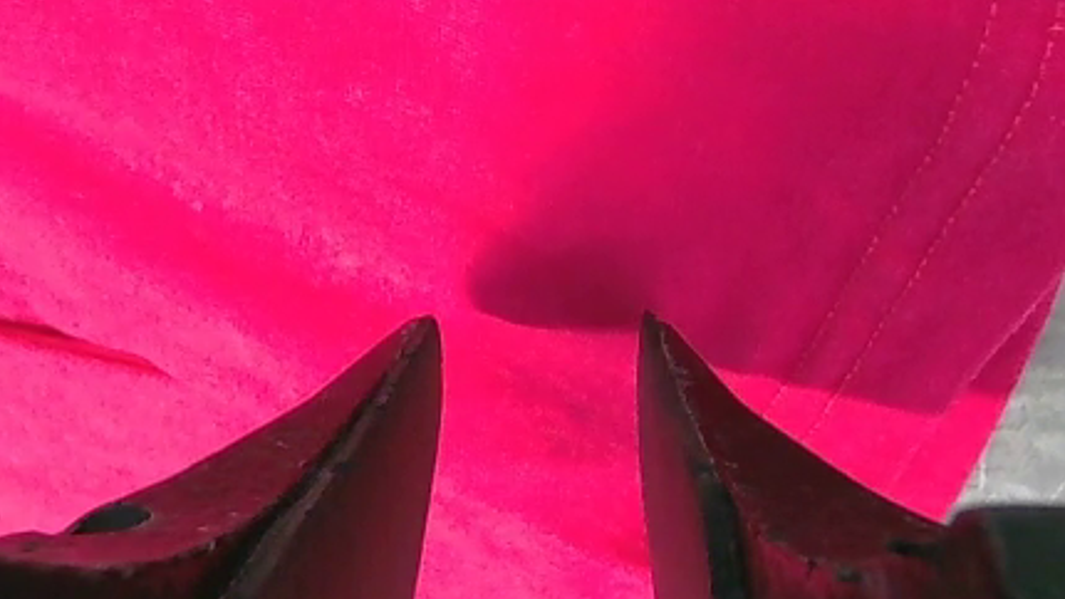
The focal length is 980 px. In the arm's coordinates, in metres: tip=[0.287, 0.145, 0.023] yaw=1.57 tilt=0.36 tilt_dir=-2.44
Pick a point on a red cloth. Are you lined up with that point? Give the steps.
Red cloth: at (179, 75)
Spot straight below the gripper: (536, 337)
Gap right in the picture: about -0.048 m
Gap up in the picture: about 0.042 m
Picture right, in the arm's axes = (cos(yaw), sin(yaw)) = (cos(1.57), sin(1.57)) = (0.001, 1.000)
Picture up, in the arm's axes = (-sin(yaw), cos(yaw)) = (-1.000, 0.001)
Move = gap right * picture right + gap up * picture up = -0.048 * (0.001, 1.000) + 0.042 * (-1.000, 0.001) = (-0.042, -0.048) m
Goal = tip + move = (0.287, 0.145) + (-0.042, -0.048) = (0.245, 0.097) m
Distance to move = sqrt((-0.042)^2 + (-0.048)^2) = 0.064 m
Lined up (within 0.02 m)? 0.064 >= 0.02, so no
